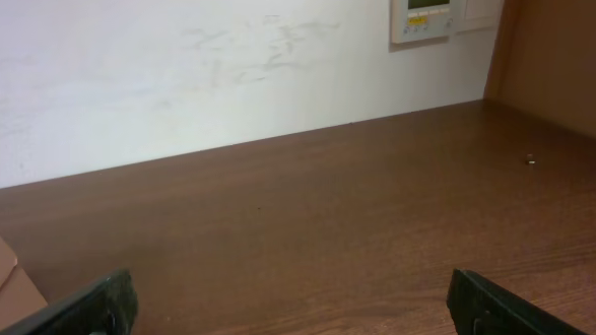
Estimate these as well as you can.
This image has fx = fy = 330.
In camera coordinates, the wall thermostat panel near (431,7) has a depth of 59.1 centimetres.
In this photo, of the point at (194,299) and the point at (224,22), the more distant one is the point at (224,22).
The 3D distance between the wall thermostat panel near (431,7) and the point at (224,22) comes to 36.8 centimetres.
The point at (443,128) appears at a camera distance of 60.0 centimetres.
